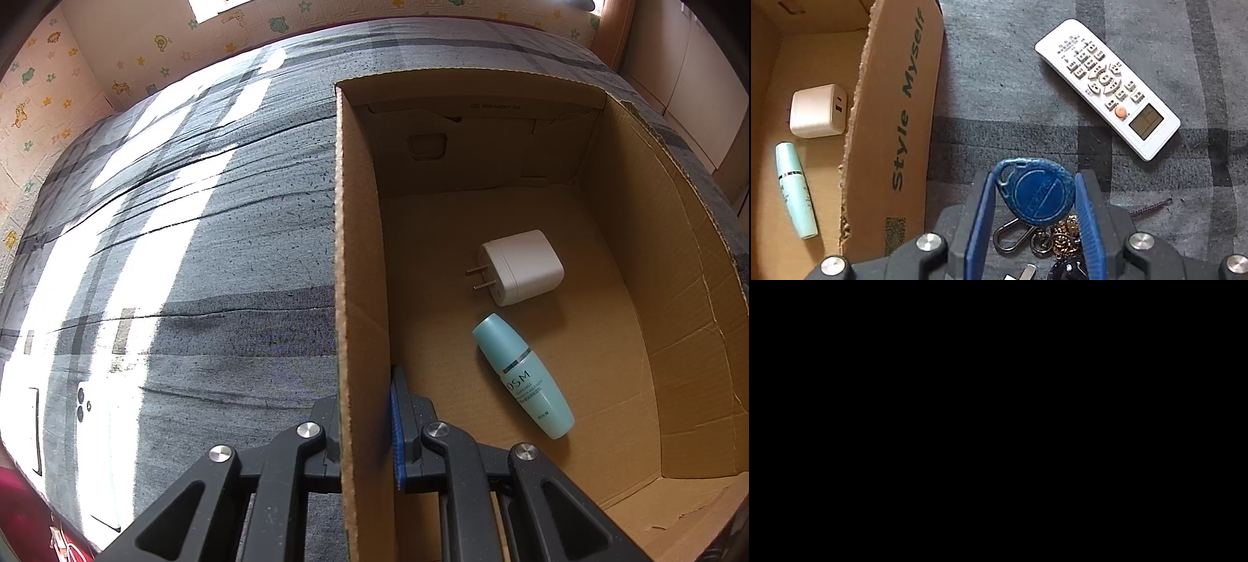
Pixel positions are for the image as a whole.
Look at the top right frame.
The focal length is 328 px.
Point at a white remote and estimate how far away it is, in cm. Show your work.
Position in the image: (1108, 89)
Edge pixels: (1053, 29), (1166, 143)
Size in pixels = √((1166 − 1053)² + (143 − 29)²) = 161 px
True size ≈ 13.6 cm
Depth = focal length × true size / size in pixels = 328 × 13.6 / 161 = 27.7 cm
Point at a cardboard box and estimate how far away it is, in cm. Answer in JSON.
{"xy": [903, 68], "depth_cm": 19.9}
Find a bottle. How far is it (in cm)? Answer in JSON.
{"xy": [797, 190], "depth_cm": 21.8}
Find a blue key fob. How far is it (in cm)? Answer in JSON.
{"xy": [1039, 195], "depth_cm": 11.7}
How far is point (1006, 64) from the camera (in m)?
0.281
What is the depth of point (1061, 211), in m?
0.117
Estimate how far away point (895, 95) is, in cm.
18.7
